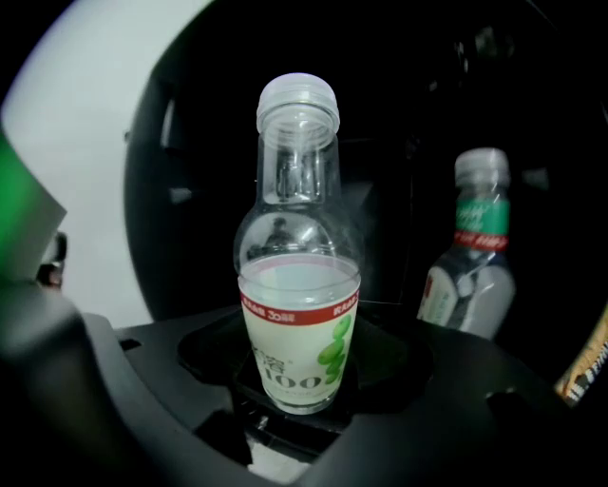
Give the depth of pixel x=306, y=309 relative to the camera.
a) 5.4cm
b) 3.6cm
a) 5.4cm
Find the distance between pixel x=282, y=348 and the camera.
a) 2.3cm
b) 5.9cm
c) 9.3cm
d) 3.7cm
b) 5.9cm
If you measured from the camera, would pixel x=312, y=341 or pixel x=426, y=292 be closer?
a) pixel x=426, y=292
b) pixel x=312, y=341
b) pixel x=312, y=341
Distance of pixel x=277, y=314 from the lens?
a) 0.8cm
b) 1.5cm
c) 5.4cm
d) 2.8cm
c) 5.4cm
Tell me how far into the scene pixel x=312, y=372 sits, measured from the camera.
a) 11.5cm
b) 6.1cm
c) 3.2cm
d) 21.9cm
b) 6.1cm
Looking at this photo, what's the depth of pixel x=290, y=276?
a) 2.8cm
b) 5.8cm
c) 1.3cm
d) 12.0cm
b) 5.8cm
